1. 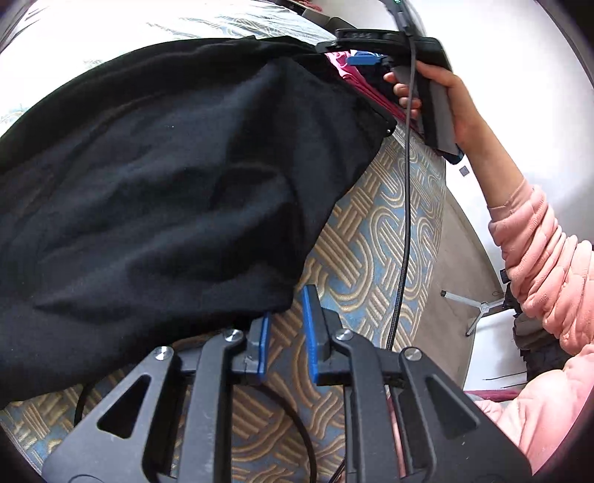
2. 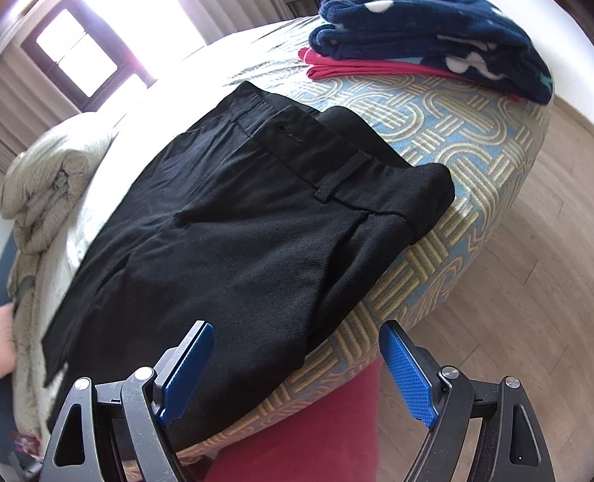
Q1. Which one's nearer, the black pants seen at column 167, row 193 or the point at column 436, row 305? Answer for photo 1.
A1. The black pants seen at column 167, row 193 sits closer.

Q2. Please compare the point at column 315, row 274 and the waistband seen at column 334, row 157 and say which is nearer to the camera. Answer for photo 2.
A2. Going with the point at column 315, row 274.

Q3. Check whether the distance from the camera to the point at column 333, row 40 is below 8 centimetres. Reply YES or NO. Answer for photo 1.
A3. NO.

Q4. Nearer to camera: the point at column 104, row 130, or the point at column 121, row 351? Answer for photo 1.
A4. The point at column 121, row 351 is in front.

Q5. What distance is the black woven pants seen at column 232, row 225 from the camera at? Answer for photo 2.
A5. Looks like 17.5 centimetres.

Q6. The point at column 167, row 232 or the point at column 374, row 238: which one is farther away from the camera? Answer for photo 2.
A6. The point at column 167, row 232 is farther.

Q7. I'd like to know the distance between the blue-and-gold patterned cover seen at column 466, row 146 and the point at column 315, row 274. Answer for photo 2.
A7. That's roughly 15.6 centimetres.

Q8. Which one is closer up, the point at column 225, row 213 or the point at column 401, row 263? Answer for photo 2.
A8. The point at column 401, row 263 is in front.

